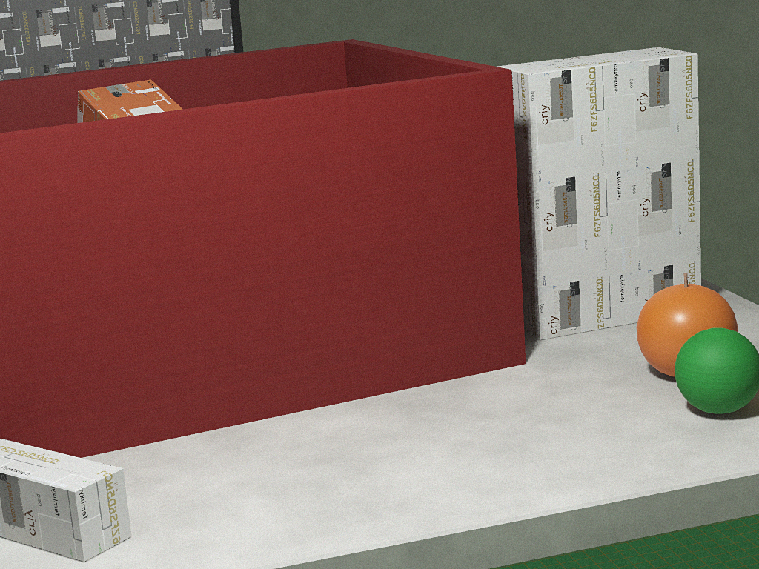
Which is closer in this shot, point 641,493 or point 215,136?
point 641,493

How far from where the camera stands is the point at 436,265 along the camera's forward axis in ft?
3.528

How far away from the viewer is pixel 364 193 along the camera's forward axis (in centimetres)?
104.1

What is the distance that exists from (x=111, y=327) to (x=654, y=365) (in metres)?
0.378

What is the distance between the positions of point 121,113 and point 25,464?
0.348m

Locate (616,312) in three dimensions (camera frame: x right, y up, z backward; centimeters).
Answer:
(18.8, -2.2, -119.2)

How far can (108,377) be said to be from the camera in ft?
3.271

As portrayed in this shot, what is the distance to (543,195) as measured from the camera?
3.761 ft

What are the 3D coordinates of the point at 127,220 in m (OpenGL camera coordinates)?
(-0.164, 0.042, -0.979)

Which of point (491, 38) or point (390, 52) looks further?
point (491, 38)

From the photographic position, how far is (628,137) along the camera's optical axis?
1.159 metres

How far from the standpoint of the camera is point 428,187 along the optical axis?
3.475 ft

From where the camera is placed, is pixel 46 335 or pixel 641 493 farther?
pixel 46 335

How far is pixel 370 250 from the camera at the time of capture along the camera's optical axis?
1052mm

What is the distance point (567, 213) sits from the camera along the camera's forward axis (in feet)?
3.796

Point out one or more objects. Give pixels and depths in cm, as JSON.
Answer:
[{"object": "box", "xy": [605, 185], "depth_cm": 116.2}]

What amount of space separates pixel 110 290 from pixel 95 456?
0.113 m

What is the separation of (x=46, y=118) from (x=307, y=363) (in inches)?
13.46
